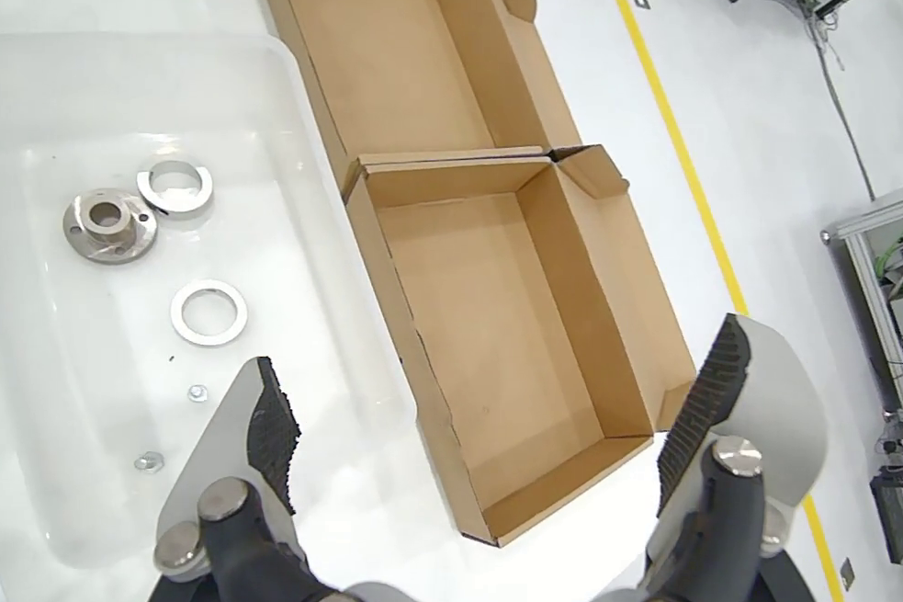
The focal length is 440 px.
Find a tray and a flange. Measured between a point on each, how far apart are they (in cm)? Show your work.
Tray: pixel (24, 414), depth ~ 27.0 cm
Flange: pixel (111, 229), depth ~ 29.6 cm
Offset in the image plane ~ 13.0 cm
Depth offset = 29.6 - 27.0 = 2.6 cm
Distance = sqrt(offset in the image plane**2 + depth offset**2) = sqrt(13.0**2 + 2.6**2) = 13.3 cm
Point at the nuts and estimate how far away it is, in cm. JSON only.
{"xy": [198, 389], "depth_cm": 32.2}
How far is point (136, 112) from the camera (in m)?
0.33
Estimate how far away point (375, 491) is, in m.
0.37
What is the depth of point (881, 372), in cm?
264.6
